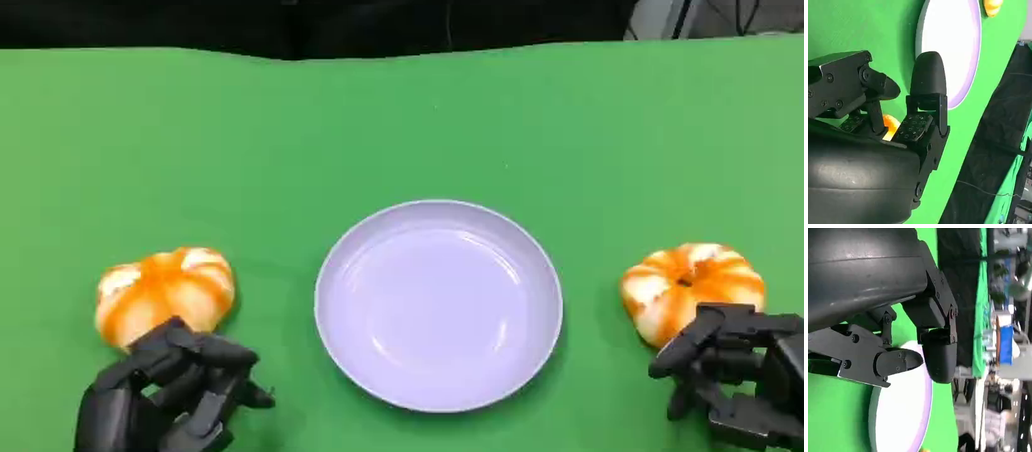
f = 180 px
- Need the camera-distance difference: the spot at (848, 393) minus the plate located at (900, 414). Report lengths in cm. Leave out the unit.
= -10.2
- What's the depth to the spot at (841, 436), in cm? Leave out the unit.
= 19.2
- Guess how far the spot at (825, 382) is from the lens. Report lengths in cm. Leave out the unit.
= 17.6
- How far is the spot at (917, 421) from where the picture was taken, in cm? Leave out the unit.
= 35.9
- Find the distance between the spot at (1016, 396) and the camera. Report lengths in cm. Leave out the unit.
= 527.7
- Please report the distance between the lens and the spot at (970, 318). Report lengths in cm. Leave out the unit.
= 95.6
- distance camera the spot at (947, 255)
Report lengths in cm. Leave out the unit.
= 88.4
